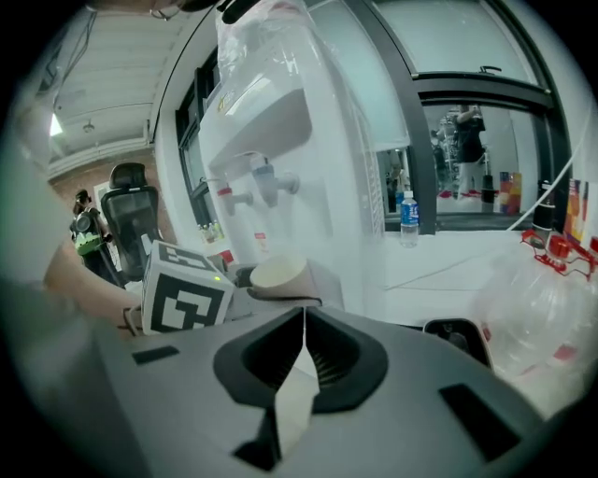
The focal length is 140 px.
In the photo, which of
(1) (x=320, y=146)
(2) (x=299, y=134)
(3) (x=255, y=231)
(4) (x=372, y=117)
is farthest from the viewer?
(4) (x=372, y=117)

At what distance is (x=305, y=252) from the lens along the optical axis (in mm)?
210

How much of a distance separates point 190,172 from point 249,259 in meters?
2.296

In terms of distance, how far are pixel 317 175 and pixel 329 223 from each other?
5.9 centimetres

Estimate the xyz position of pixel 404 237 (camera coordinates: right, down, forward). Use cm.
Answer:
(38.7, -0.5, 47.2)

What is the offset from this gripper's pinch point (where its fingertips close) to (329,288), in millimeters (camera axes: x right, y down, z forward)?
(47, 21, 98)

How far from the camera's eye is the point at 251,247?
0.291 m

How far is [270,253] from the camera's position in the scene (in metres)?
0.264

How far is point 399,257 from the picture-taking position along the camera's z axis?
0.453m

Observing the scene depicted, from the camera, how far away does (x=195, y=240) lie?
73.11 inches

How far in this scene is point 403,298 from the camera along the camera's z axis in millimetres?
313

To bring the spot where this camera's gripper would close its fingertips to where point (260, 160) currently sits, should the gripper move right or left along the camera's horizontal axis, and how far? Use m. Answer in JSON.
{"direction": "left", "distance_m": 0.038}

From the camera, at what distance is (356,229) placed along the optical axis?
0.137 metres

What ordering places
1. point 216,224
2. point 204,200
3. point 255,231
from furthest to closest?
point 204,200 > point 216,224 > point 255,231

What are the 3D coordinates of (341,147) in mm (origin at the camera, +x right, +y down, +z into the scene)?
(35, -82, 112)

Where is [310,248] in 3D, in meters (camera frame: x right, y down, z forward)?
(0.012, 0.014, 0.202)

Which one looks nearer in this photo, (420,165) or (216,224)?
(420,165)

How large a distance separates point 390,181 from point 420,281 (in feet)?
1.933

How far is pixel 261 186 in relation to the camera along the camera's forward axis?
15.0 centimetres

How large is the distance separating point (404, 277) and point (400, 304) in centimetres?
10.2

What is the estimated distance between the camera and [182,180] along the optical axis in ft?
5.439

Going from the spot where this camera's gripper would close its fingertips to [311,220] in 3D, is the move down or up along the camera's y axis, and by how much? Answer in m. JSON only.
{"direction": "up", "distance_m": 0.077}

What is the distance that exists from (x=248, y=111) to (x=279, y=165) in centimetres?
8.2

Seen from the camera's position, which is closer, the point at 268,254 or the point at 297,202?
the point at 297,202

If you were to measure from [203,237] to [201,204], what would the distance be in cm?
76.1

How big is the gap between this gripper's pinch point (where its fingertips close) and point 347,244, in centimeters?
8.2

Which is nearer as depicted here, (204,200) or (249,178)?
(249,178)
